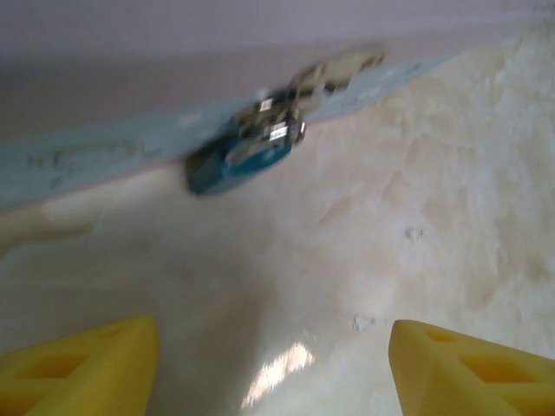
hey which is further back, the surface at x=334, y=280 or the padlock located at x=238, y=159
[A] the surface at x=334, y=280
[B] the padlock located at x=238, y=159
[A] the surface at x=334, y=280
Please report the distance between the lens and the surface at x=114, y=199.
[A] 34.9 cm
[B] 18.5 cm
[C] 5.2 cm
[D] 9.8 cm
[D] 9.8 cm
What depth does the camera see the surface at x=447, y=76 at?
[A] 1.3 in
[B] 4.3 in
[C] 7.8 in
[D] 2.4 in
[C] 7.8 in
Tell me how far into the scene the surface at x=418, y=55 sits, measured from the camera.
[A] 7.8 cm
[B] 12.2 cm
[A] 7.8 cm
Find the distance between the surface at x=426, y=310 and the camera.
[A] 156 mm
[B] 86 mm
[A] 156 mm
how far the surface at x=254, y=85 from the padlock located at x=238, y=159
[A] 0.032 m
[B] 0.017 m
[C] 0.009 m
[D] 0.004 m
[A] 0.032 m
